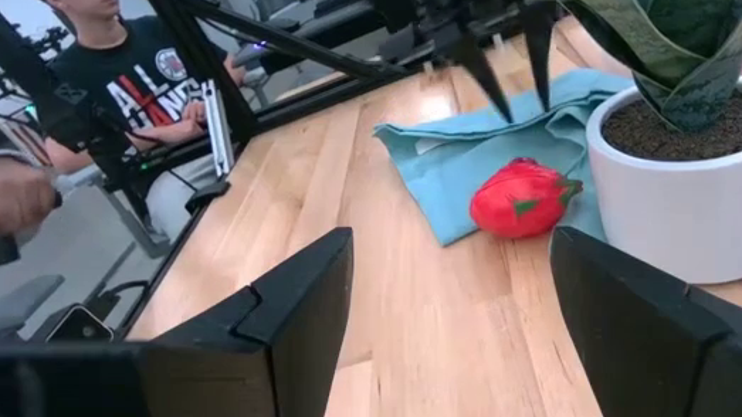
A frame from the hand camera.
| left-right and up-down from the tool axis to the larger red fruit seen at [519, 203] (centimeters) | right by 5.7, down by 7.1 |
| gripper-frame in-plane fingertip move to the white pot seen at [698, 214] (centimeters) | right by 12.2, down by 4.1 |
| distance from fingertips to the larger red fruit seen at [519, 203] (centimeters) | 19.4 |
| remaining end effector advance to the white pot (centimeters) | 9.5 |
